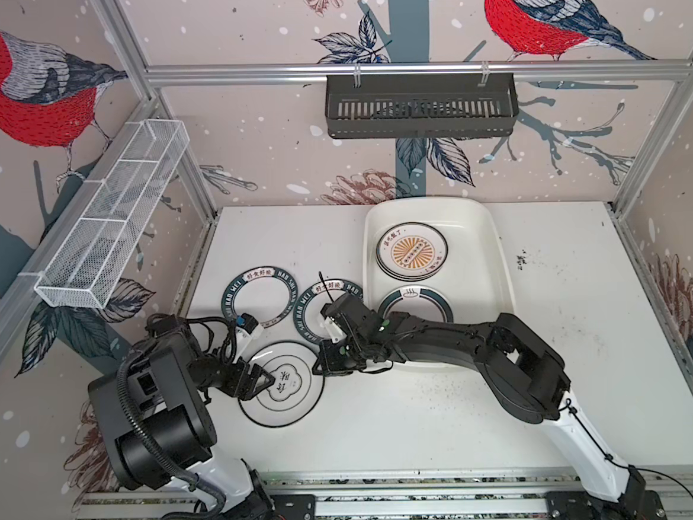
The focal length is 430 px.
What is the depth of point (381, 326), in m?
0.74
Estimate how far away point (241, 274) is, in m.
1.07
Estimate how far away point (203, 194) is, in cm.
121.8
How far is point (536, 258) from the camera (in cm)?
112.5
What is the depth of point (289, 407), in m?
0.87
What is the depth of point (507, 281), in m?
0.96
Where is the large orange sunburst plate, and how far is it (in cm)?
(407, 252), 110.3 cm
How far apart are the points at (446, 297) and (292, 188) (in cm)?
54.9
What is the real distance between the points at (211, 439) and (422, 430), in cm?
47.6
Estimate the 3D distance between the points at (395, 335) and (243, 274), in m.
0.53
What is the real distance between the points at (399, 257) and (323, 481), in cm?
52.0
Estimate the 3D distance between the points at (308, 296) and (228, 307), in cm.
19.0
